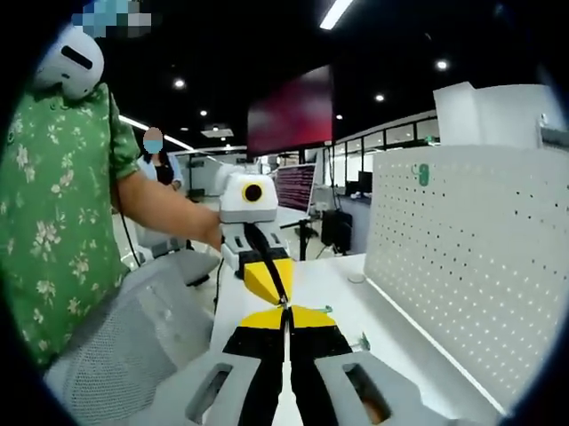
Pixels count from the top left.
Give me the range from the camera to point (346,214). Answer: The depth is 256.8 centimetres.
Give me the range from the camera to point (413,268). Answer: The depth is 32.8 centimetres.
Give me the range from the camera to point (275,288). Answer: The depth is 15.9 centimetres.
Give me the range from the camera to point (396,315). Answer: The depth is 34.4 centimetres.
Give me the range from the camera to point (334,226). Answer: The depth is 258.5 centimetres.
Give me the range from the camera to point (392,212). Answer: The depth is 40.4 centimetres.
